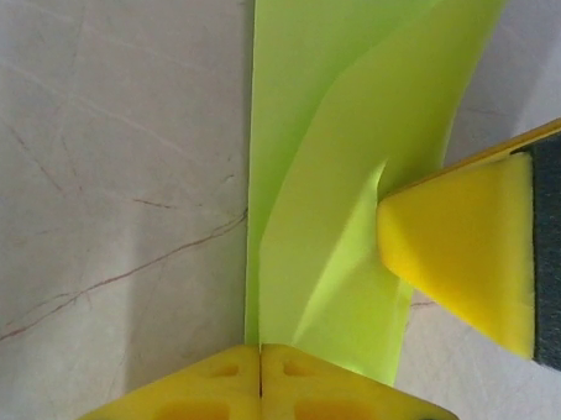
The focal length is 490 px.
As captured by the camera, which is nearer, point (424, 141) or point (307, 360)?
point (307, 360)

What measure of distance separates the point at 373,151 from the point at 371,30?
0.03 meters

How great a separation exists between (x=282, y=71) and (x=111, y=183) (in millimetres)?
41

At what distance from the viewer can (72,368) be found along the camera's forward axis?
75mm

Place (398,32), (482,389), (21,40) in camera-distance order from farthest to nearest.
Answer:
(482,389), (398,32), (21,40)

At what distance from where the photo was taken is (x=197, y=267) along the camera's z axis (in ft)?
0.29

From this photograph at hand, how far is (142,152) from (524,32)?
0.439 feet

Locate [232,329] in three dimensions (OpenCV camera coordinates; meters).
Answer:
(-0.009, 0.023, 0.093)

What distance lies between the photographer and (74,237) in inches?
2.92

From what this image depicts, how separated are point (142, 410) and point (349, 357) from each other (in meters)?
0.05

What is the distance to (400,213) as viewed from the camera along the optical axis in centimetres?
10.4

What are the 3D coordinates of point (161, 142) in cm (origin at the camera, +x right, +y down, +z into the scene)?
(-2.1, -1.2, 8.2)

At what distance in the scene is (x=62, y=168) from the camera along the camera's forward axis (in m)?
0.07

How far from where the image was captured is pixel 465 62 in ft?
0.44

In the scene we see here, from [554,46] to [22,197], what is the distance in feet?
0.57

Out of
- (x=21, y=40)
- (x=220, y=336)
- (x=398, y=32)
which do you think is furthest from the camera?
(x=398, y=32)

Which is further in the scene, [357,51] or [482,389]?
[482,389]

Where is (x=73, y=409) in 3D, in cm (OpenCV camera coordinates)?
(-3.3, 3.1, 7.6)

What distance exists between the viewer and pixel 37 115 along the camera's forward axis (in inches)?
2.75

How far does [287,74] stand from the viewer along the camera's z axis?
0.10 meters

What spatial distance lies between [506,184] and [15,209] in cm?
7.8

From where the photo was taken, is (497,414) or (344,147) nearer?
(344,147)

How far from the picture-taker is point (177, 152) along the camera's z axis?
8.4cm
